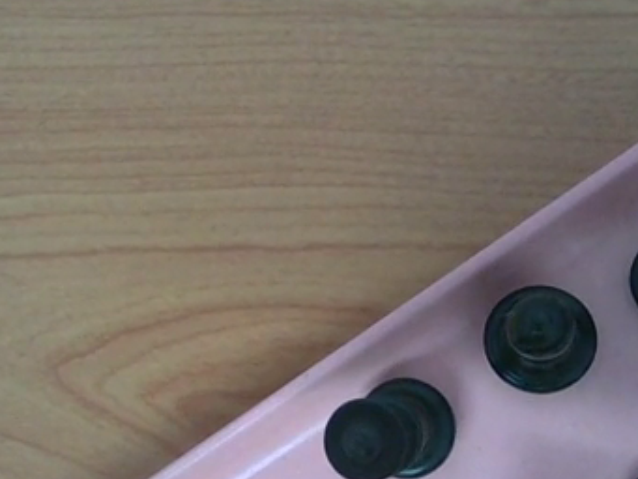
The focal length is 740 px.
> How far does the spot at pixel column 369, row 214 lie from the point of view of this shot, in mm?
152 mm
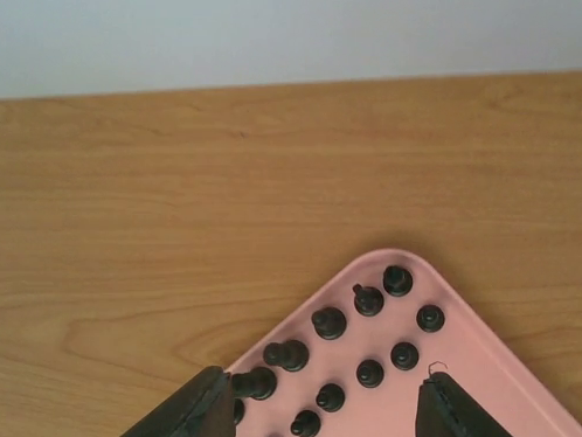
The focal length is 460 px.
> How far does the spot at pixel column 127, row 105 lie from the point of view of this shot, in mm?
387 mm
